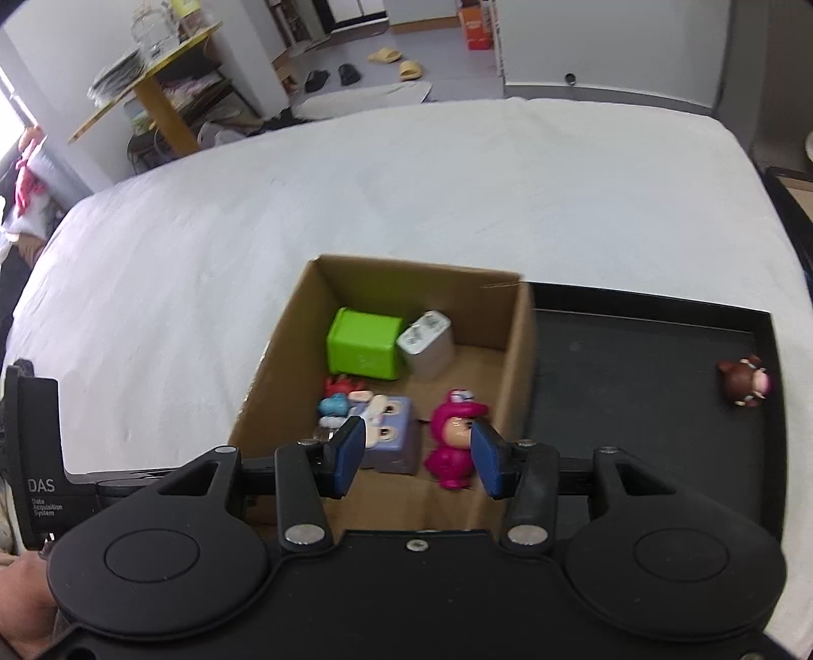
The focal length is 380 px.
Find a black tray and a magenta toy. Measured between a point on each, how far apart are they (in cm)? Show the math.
Black tray: at (625, 374), depth ≈ 27.3 cm
Magenta toy: at (450, 461), depth ≈ 24.5 cm
Difference in the image plane ≈ 15.5 cm
Depth difference = 27.3 - 24.5 = 2.8 cm
Distance = √(difference in the image plane² + depth difference²) = √(15.5² + 2.8²) = 15.8 cm
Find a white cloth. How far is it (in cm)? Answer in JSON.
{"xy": [151, 305], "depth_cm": 46.3}
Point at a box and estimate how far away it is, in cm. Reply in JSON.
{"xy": [489, 308], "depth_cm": 25.9}
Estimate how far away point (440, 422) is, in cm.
25.1
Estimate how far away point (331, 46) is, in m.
2.106
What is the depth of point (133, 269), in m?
0.529
